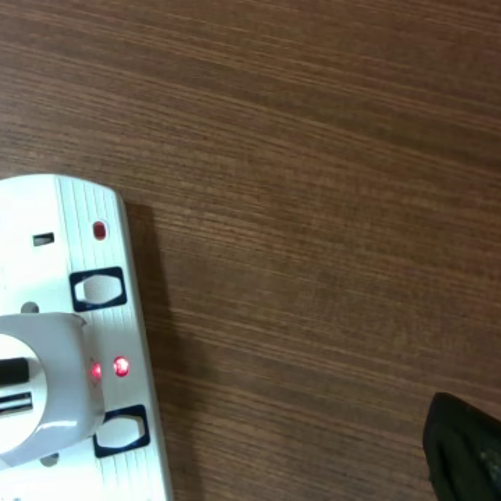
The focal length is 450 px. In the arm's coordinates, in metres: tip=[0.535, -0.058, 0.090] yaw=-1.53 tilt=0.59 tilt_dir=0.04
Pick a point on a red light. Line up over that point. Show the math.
Red light: at (121, 363)
Spot straight below the gripper: (210, 369)
Offset right in the image ≈ -0.034 m
Offset up in the image ≈ 0.003 m
Image right, in the arm's axes = (cos(yaw), sin(yaw)) = (cos(-1.53), sin(-1.53)) = (0.041, -0.999)
Image up, in the arm's axes = (-sin(yaw), cos(yaw)) = (0.999, 0.041)
Move = offset right × image right + offset up × image up = -0.034 × (0.041, -0.999) + 0.003 × (0.999, 0.041) = (0.002, 0.034) m
New position = tip + move = (0.535, -0.058) + (0.002, 0.034) = (0.537, -0.024) m
Distance to move = √(0.002² + 0.034²) = 0.034 m
Lined up before moving (within 0.02 m)? 0.034 ≥ 0.02, so no
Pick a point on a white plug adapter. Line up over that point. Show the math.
White plug adapter: at (50, 408)
Spot straight below the gripper: (210, 369)
Offset right in the image ≈ -0.048 m
Offset up in the image ≈ -0.007 m
Image right, in the arm's axes = (cos(yaw), sin(yaw)) = (cos(-1.53), sin(-1.53)) = (0.041, -0.999)
Image up, in the arm's axes = (-sin(yaw), cos(yaw)) = (0.999, 0.041)
Move = offset right × image right + offset up × image up = -0.048 × (0.041, -0.999) + (-0.007) × (0.999, 0.041) = (-0.009, 0.048) m
New position = tip + move = (0.535, -0.058) + (-0.009, 0.048) = (0.526, -0.010) m
Distance to move = √((-0.009)² + 0.048²) = 0.049 m
Lined up before moving (within 0.02 m)? 0.049 ≥ 0.02, so no
